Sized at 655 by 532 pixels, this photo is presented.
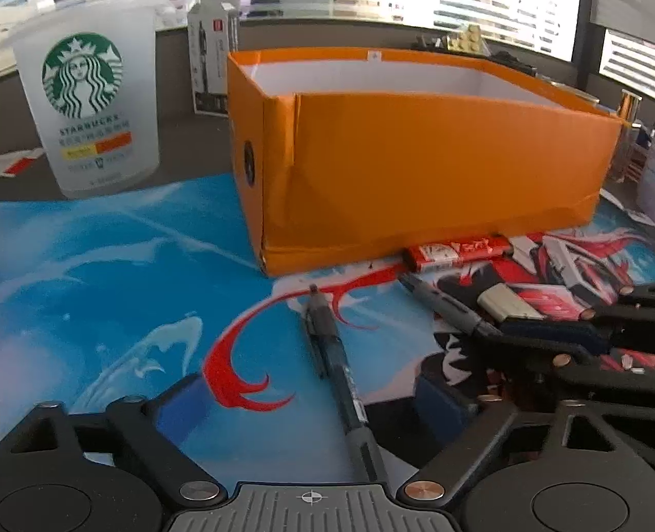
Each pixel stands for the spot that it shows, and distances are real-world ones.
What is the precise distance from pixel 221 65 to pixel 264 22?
10.3cm

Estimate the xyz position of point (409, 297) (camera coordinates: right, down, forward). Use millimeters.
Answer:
(46, 17, 209)

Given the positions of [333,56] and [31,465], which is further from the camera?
[333,56]

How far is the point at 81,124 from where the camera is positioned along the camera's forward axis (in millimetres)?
253

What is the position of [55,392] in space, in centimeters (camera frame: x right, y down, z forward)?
(-13.2, 6.0, 14.4)

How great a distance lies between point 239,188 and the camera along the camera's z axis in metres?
0.28

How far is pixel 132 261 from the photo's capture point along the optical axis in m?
0.23

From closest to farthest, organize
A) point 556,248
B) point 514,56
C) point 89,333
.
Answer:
point 89,333 → point 556,248 → point 514,56

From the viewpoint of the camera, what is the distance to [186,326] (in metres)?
0.18

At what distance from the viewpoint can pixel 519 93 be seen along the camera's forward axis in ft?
1.11

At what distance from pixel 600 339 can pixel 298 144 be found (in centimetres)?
16.1

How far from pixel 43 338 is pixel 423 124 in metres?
0.24

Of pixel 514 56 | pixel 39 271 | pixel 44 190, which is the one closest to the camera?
pixel 39 271

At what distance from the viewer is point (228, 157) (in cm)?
36.1

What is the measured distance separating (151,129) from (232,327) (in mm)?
238

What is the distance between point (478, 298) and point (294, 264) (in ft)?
0.35

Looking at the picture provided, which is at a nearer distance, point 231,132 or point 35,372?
point 35,372

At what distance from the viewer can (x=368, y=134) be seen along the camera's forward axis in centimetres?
17.8

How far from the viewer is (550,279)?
228 millimetres

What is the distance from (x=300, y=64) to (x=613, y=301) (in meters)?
0.33

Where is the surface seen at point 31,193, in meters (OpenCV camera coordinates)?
(-0.314, -0.083, 0.315)

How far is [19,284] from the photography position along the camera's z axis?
0.661ft

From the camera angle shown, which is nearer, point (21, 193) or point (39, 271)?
point (39, 271)
